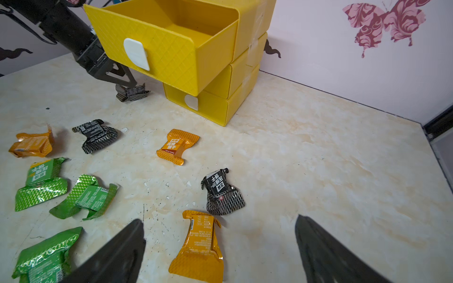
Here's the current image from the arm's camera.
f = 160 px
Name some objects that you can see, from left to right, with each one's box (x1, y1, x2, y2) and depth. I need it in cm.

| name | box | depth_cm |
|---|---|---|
| green snack packet | [12, 227, 82, 283] | 20.1 |
| green snack packet | [15, 178, 67, 212] | 25.5 |
| green snack packet | [26, 157, 66, 185] | 26.8 |
| green snack packet | [49, 174, 117, 221] | 25.3 |
| black snack packet | [72, 119, 118, 154] | 33.1 |
| yellow drawer box | [84, 0, 239, 96] | 17.2 |
| orange snack packet | [156, 129, 200, 165] | 33.2 |
| yellow drawer box | [164, 65, 260, 126] | 36.3 |
| orange snack packet | [169, 210, 224, 283] | 21.7 |
| black snack packet | [201, 168, 245, 215] | 27.1 |
| yellow drawer box | [204, 33, 267, 99] | 30.9 |

